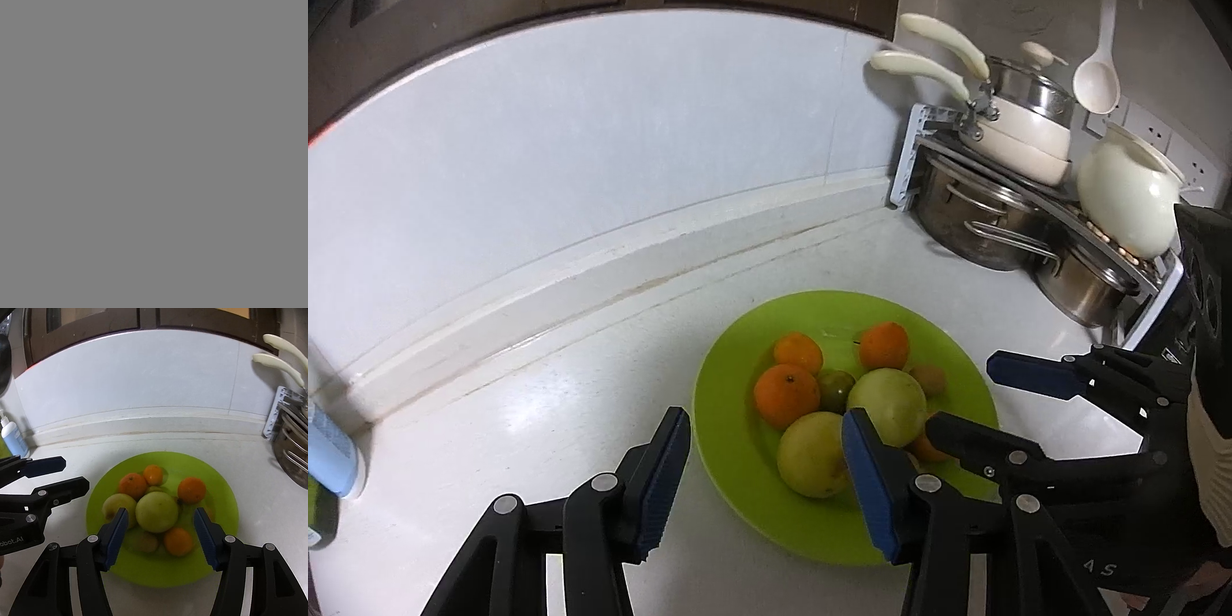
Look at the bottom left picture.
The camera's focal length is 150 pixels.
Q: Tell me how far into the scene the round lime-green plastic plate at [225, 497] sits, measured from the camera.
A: Estimated at 0.202 m.
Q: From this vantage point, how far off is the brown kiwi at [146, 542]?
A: Close to 0.156 m.
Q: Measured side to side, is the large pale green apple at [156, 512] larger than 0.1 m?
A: no
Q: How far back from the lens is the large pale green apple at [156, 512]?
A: Roughly 0.153 m.
